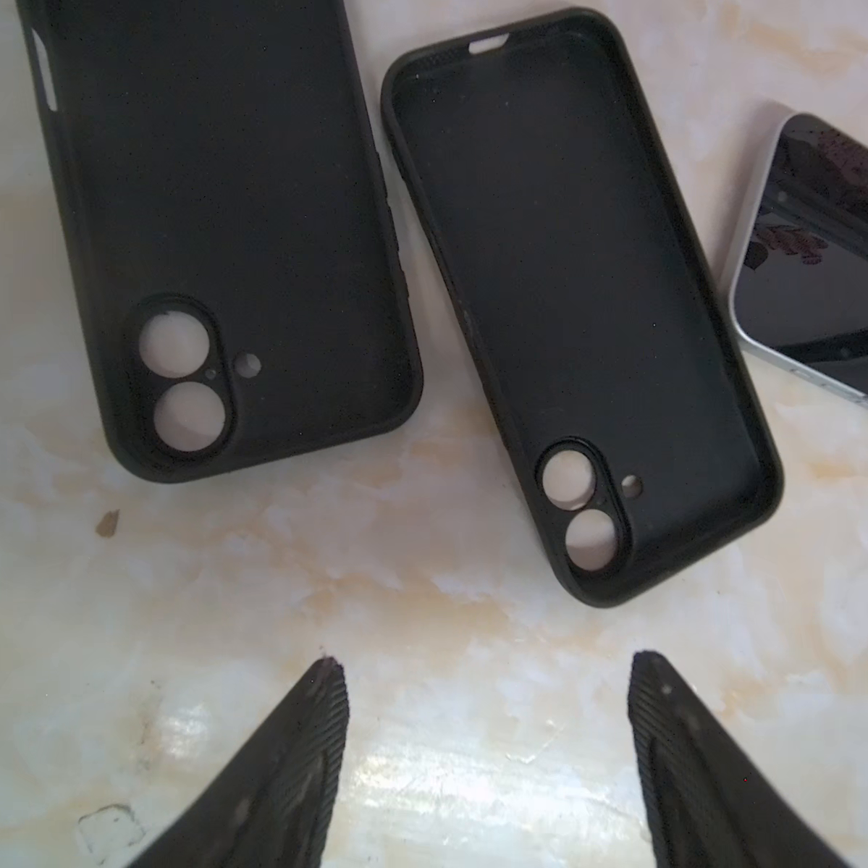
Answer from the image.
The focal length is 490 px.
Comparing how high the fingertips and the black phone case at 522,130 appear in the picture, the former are lower.
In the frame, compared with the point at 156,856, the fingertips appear higher.
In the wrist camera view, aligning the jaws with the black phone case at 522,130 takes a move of 1.3 centimeters to the right and 9.3 centimeters up.
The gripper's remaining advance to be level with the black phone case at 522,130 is 9.7 centimeters.
